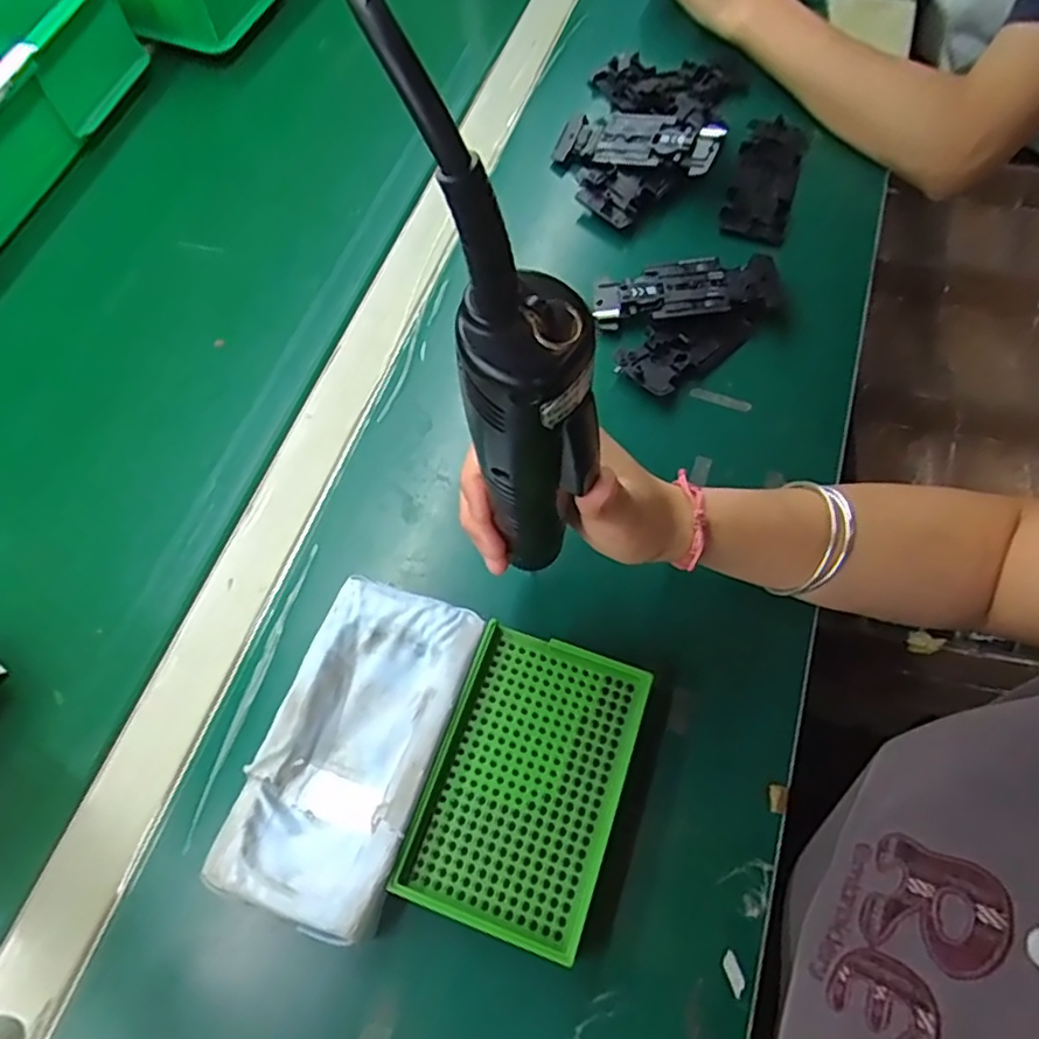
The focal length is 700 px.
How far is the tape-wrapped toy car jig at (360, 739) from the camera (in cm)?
34.9
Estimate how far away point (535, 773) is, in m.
0.339
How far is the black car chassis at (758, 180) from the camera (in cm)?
54.0
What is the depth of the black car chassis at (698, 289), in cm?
48.1
